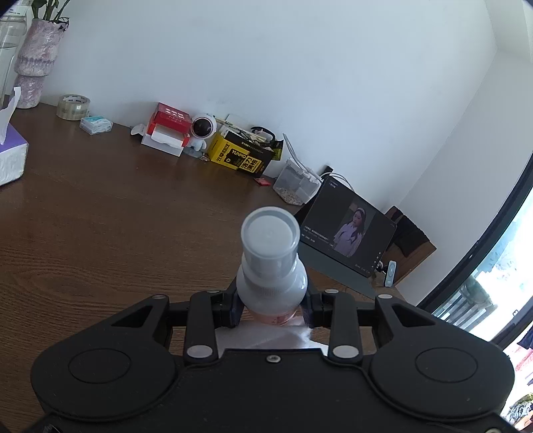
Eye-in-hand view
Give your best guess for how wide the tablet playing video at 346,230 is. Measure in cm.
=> about 19.0 cm
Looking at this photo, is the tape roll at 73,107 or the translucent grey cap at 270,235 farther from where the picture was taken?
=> the tape roll
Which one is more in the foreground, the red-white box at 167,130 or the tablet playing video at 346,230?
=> the red-white box
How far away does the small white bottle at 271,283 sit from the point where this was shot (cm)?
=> about 9.5 cm
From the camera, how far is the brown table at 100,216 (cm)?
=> about 31.6 cm
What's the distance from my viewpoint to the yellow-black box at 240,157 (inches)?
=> about 30.7 in
